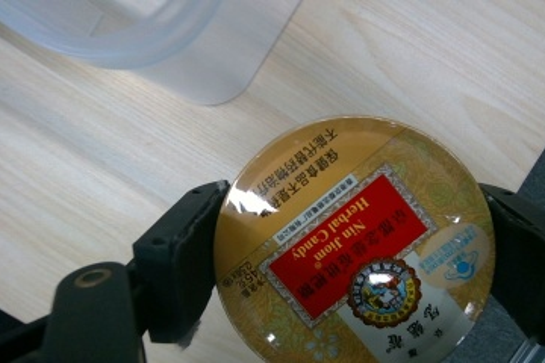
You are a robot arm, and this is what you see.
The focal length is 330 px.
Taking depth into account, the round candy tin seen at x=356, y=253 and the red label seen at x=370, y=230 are 0.6 cm apart.
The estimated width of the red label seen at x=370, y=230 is 1.2 cm.
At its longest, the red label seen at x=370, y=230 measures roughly 3.1 cm.
